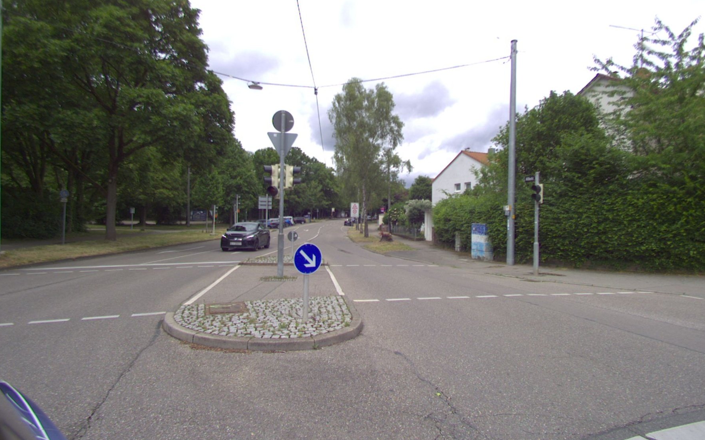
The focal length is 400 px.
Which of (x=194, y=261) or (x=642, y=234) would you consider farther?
(x=194, y=261)

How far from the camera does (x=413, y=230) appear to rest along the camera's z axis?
35032mm

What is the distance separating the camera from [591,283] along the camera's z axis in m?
12.1

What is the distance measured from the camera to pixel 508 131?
18.8 meters

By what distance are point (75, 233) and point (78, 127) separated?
16621mm

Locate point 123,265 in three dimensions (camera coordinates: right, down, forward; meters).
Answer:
(-9.17, 1.76, 15.71)

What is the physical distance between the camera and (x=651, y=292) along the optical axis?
33.9 ft

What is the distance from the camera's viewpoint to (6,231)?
23413mm

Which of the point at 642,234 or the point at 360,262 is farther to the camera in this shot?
the point at 360,262

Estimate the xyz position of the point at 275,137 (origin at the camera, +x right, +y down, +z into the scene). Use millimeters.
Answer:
(-2079, -2184, 10649)

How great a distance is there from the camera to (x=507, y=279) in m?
13.1

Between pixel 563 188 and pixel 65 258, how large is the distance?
19970 millimetres

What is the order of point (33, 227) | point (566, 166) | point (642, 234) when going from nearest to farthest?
point (642, 234) < point (566, 166) < point (33, 227)

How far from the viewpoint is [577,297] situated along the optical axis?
9.32 metres

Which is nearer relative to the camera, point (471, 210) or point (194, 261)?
point (194, 261)

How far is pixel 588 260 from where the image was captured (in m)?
14.7

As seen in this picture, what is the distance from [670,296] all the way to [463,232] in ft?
38.4

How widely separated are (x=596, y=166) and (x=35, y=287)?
1786 centimetres

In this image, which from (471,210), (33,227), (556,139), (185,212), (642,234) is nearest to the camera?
(642,234)

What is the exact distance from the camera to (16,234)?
23.1m

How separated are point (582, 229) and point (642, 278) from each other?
231 cm

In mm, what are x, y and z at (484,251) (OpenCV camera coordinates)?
(5999, 1407, 18173)

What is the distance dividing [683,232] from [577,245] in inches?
123
